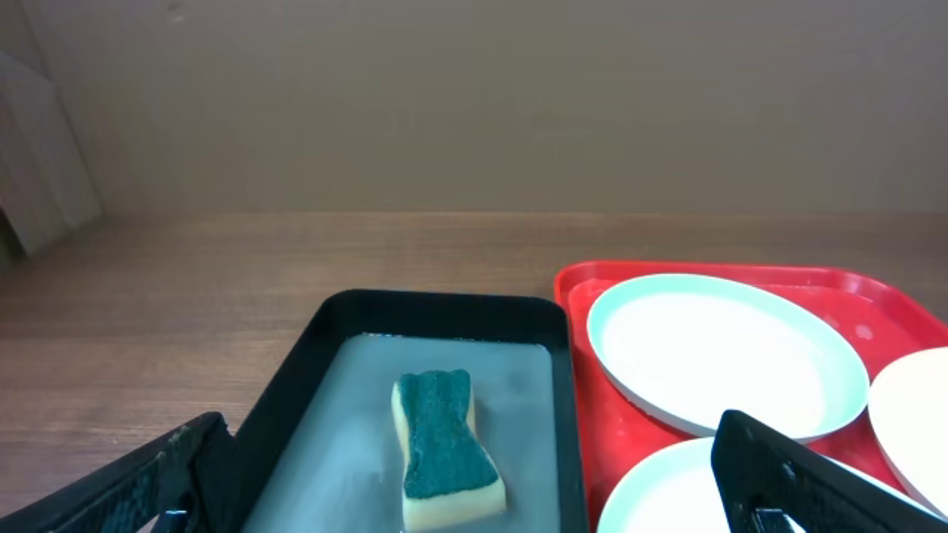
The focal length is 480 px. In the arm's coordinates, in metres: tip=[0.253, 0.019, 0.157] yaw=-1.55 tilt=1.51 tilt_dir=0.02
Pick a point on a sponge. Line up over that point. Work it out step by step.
Sponge: pixel (452, 487)
Going straight down, the gripper lands: below the picture
Gap right in the picture ≈ -0.012 m
Gap up in the picture ≈ 0.091 m
Picture right, in the arm's axes = (cos(yaw), sin(yaw)) = (cos(-1.55), sin(-1.55)) = (0.021, -1.000)
Picture up, in the arm's axes = (-sin(yaw), cos(yaw)) = (1.000, 0.021)
Move = gap right * picture right + gap up * picture up = -0.012 * (0.021, -1.000) + 0.091 * (1.000, 0.021) = (0.091, 0.014) m
Target = tip + move = (0.253, 0.019) + (0.091, 0.014) = (0.344, 0.033) m
Length of the move = sqrt(0.091^2 + 0.014^2) = 0.092 m
Lined up to begin with (within 0.02 m)? 0.092 >= 0.02, so no
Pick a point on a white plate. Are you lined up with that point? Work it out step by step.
White plate: pixel (708, 348)
Going straight down, the gripper lands: below the picture
Gap right in the picture ≈ 0.182 m
Gap up in the picture ≈ 0.228 m
Picture right, in the arm's axes = (cos(yaw), sin(yaw)) = (cos(-1.55), sin(-1.55)) = (0.021, -1.000)
Picture up, in the arm's axes = (-sin(yaw), cos(yaw)) = (1.000, 0.021)
Move = gap right * picture right + gap up * picture up = 0.182 * (0.021, -1.000) + 0.228 * (1.000, 0.021) = (0.232, -0.177) m
Target = tip + move = (0.253, 0.019) + (0.232, -0.177) = (0.485, -0.158) m
Length of the move = sqrt(0.232^2 + (-0.177)^2) = 0.292 m
Lined up (within 0.02 m)? 0.292 >= 0.02, so no
